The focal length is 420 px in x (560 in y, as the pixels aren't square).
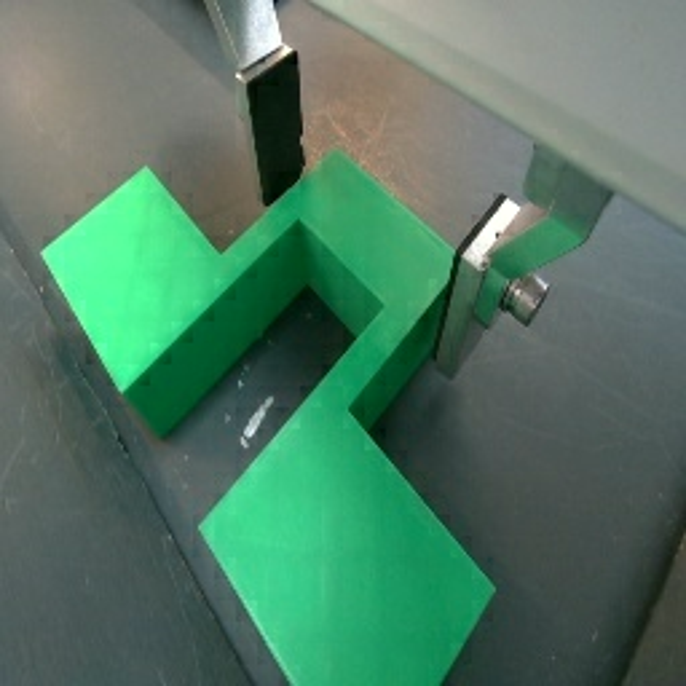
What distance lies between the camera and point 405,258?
13.8 centimetres

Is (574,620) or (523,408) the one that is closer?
(574,620)

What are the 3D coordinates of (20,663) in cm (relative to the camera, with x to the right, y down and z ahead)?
(-6.9, 5.3, 9.1)

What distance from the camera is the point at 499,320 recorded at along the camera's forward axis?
0.529ft

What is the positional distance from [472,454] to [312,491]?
0.202ft

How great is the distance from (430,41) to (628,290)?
0.458 feet

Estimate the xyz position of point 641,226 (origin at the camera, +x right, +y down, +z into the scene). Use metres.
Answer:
(0.129, -0.037, 0.175)

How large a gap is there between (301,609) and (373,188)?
4.16 inches

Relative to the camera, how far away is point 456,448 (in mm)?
143

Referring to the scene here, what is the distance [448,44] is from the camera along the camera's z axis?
0.066 metres

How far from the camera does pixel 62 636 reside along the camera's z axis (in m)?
0.098

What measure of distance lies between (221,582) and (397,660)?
2.44 inches

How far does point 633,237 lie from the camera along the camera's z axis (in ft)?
0.567

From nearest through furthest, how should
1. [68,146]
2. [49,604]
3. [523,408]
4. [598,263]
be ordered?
1. [49,604]
2. [523,408]
3. [598,263]
4. [68,146]

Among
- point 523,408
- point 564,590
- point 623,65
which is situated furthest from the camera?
point 523,408

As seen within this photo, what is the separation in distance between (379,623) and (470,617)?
0.021 m

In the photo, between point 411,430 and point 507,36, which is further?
point 411,430

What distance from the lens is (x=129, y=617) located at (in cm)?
10.7

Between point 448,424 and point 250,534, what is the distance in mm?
75

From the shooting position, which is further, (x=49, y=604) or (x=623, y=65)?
(x=49, y=604)

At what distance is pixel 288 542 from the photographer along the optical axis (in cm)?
10.5

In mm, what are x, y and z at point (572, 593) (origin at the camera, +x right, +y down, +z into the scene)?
(71, 56, 123)

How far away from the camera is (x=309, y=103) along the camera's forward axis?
0.219 metres
